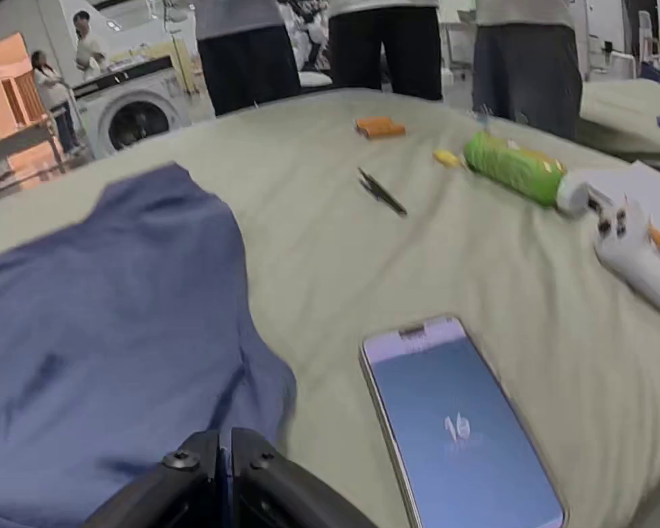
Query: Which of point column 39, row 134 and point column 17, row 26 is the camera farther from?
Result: Point column 17, row 26
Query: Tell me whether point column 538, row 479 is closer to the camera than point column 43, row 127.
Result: Yes
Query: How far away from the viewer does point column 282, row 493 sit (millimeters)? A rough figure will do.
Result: About 70 mm
